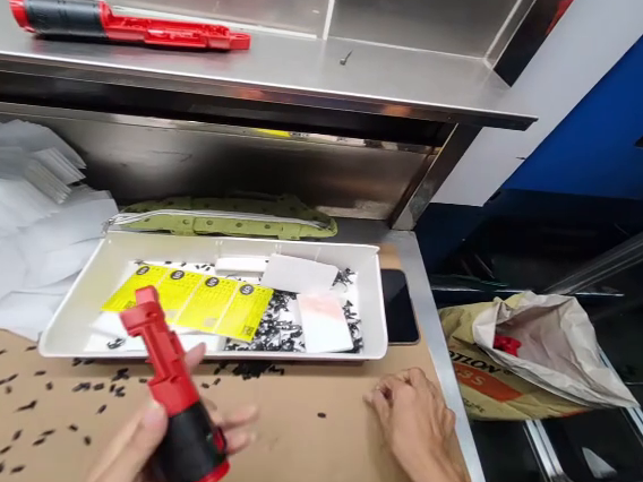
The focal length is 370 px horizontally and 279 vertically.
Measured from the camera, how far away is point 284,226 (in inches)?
20.86

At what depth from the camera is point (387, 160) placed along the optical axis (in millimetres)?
555

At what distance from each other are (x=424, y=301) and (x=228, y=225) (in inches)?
13.36

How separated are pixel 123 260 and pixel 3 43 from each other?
0.403 m

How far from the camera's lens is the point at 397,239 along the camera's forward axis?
0.686 meters

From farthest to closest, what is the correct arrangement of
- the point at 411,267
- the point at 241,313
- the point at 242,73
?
the point at 411,267 → the point at 241,313 → the point at 242,73

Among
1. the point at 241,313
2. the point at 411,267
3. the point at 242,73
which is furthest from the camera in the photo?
the point at 411,267

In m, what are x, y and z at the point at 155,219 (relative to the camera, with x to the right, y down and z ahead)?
(-0.214, -0.039, 0.496)

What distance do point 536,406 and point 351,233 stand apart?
743mm

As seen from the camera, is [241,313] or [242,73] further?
[241,313]

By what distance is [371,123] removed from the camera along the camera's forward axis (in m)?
0.523

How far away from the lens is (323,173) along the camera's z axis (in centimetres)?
60.4

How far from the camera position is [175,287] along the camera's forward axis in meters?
0.549

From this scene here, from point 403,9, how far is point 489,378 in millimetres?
1020

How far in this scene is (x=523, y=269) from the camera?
1458 millimetres

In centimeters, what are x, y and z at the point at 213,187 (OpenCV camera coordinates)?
(-18.3, -12.2, 63.0)

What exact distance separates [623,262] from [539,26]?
0.709 meters

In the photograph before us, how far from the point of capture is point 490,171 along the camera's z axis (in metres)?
0.572

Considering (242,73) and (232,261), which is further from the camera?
(232,261)

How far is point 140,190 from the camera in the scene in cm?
64.0

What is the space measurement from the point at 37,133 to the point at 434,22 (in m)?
0.537

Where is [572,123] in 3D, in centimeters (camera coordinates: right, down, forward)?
(36.3, -22.0, 47.8)
